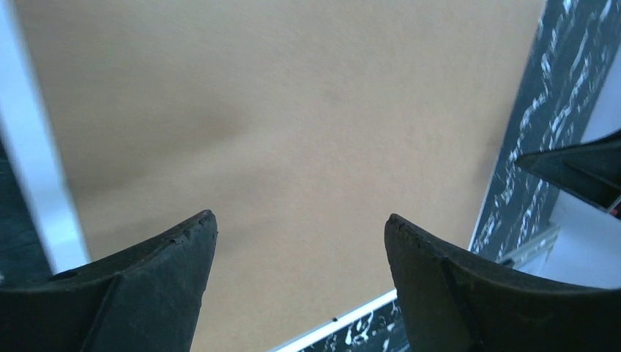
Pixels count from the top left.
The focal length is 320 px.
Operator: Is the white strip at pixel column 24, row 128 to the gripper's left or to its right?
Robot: left
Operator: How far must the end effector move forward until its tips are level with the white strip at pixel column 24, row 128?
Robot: 1.0 inches
